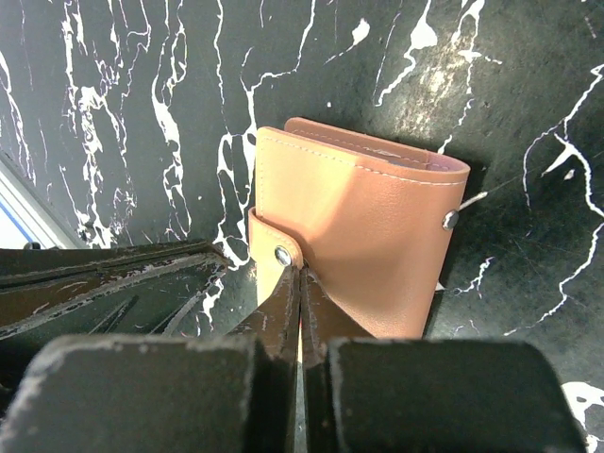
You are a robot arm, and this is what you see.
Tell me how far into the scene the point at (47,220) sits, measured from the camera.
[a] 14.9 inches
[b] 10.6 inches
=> a
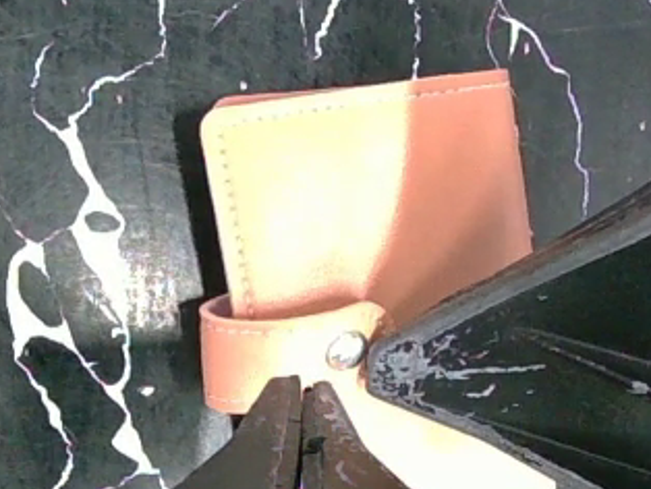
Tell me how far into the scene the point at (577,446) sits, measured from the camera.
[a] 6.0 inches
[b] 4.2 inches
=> a
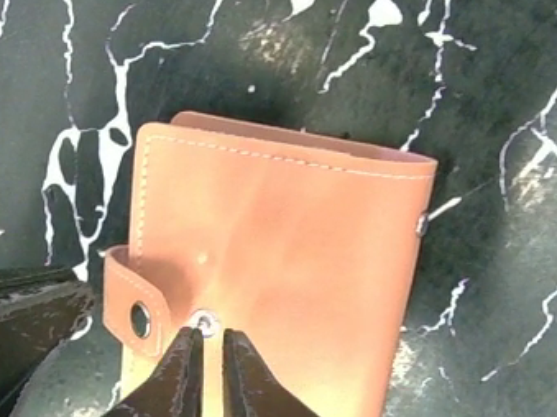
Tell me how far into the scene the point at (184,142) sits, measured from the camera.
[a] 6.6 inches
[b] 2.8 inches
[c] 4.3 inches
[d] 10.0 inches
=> a
